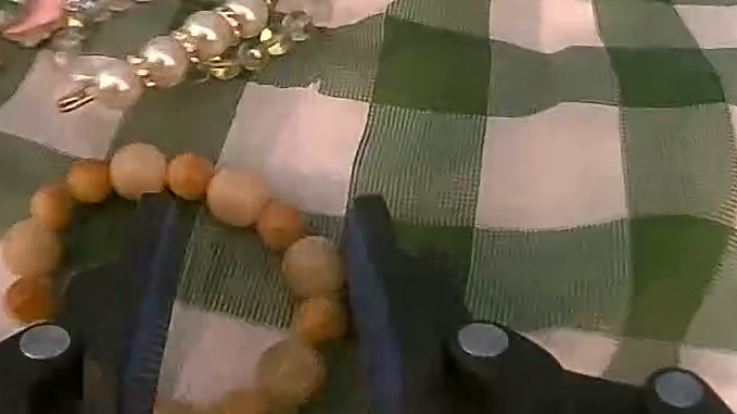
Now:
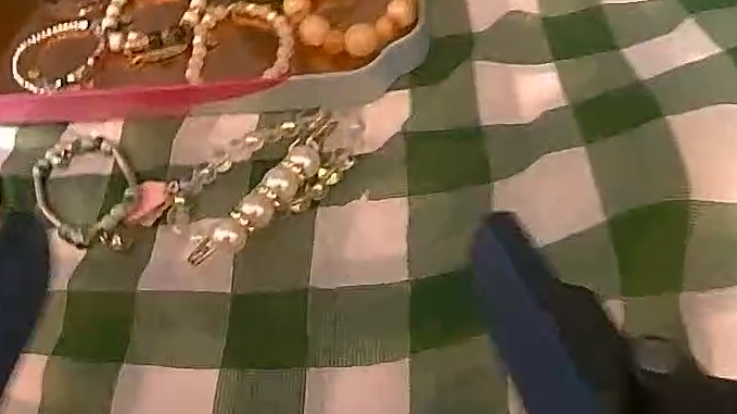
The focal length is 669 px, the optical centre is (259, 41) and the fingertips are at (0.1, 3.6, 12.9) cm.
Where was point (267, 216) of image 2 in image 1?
[177, 73]
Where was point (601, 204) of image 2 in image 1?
[626, 194]
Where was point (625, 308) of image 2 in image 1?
[619, 350]
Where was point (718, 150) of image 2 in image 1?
out of view
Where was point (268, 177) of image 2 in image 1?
[192, 21]
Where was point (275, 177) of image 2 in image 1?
[201, 24]
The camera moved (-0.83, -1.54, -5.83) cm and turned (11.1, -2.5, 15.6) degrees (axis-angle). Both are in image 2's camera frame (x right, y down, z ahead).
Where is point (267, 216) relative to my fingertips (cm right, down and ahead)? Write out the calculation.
Same point in image 1: (177, 73)
Lens distortion: small
With the camera's turn undone = (177, 73) rotated by (-11.1, 2.5, -15.6) degrees = (234, 222)
Shift in x = 234 − 267 = -33 px
Pixels from centre = 234 − 259 = -25 px
Depth = (focal length × move right − pixels from centre × move ahead) / shift = (669 × (-0.83) − (-25) × (-5.83)) / (-33) = (-555.27 − 145.75) / (-33) = -701.02 / (-33) = 21.2 cm
Right of the camera ≈ 0.3 cm
Down from the camera ≈ 5.7 cm
Offset = (right, down, depth) − fingertips = (0.3, 5.7, 21.2) − (0.1, 3.6, 12.9) = (0.2, 2.1, 8.3) cm
Would closing now pinch that exact spot? no
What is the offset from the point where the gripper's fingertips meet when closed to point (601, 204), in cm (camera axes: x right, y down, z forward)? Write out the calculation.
Same point in image 1: (626, 194)
Lens distortion: noticeable, but triangulation still works here
With the camera's turn undone = (626, 194) rotated by (-11.1, 2.5, -15.6) degrees = (733, 223)
Shift in x = 733 − 601 = 132 px
Pixels from centre = 733 − 259 = 474 px
Depth = (focal length × move right − pixels from centre × move ahead) / shift = (669 × (-0.83) − 474 × (-5.83)) / 132 = (-555.27 − (-2763.42)) / 132 = 2208.15 / 132 = 16.7 cm
Right of the camera ≈ 9.7 cm
Down from the camera ≈ 4.6 cm
Offset = (right, down, depth) − fingertips = (9.7, 4.6, 16.7) − (0.1, 3.6, 12.9) = (9.6, 1.0, 3.8) cm
Would closing now pinch that exact spot? no
